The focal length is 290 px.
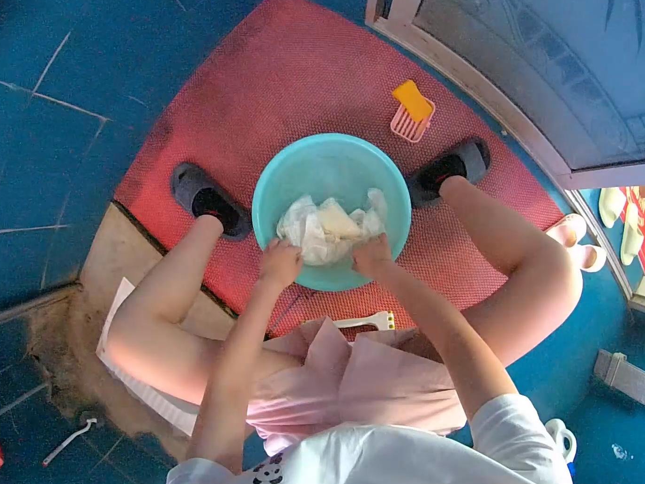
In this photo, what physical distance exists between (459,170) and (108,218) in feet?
3.318

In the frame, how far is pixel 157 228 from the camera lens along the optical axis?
714mm

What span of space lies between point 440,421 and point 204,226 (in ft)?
1.950

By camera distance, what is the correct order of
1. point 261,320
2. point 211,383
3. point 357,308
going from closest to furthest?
point 211,383 → point 261,320 → point 357,308

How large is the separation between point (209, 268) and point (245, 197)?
20.9 cm

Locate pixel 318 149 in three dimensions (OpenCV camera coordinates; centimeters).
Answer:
(-0.8, -19.7, 59.4)

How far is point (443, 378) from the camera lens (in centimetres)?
38.5

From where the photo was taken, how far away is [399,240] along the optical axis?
602 mm

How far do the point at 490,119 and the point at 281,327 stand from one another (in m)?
0.815

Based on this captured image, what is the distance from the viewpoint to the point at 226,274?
727 mm

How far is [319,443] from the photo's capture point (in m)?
0.233

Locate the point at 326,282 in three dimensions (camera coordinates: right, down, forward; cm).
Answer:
(0.8, 8.3, 58.9)

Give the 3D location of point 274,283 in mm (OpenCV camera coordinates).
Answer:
(-83, 72, 495)

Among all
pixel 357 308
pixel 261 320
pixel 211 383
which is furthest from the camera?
pixel 357 308

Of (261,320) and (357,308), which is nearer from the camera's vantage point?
(261,320)

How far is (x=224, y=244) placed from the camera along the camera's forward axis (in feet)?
2.370

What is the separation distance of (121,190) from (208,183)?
12.11 inches

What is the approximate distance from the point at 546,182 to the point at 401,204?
0.511 meters

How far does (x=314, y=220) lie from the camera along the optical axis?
61.4 centimetres

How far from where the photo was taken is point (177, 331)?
417 mm

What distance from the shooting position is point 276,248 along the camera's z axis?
1.824 ft
